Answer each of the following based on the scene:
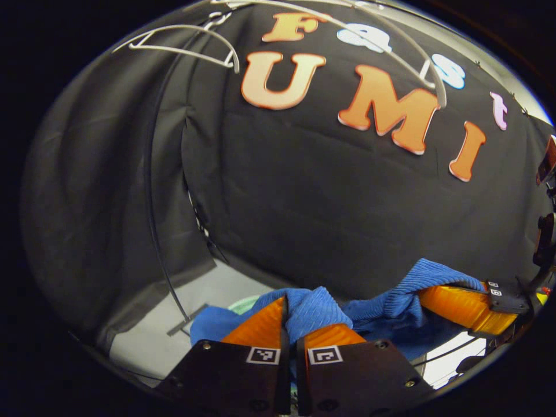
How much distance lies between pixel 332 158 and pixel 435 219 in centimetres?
52.0

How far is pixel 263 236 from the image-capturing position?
83.8 centimetres

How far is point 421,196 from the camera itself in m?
0.544

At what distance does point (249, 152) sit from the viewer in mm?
689

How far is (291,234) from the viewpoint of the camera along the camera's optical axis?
0.788 meters

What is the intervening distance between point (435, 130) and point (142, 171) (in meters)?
1.138

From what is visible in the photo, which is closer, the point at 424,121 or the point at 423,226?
the point at 424,121

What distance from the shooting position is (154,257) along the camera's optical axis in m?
0.720

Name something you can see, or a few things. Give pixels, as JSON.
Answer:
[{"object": "blue shirt", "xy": [388, 299]}]

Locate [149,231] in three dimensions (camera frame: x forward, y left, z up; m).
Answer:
(0.686, 0.586, -0.116)

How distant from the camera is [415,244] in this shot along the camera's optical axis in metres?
0.625

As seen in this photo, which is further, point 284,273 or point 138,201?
point 284,273

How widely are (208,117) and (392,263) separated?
1.091m

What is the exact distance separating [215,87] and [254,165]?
44.1 centimetres

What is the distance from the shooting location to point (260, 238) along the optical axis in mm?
850

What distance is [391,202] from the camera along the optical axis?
0.595 metres

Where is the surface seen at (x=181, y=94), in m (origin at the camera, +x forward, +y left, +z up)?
(0.595, 0.446, 0.574)

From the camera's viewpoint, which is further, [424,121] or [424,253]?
[424,253]
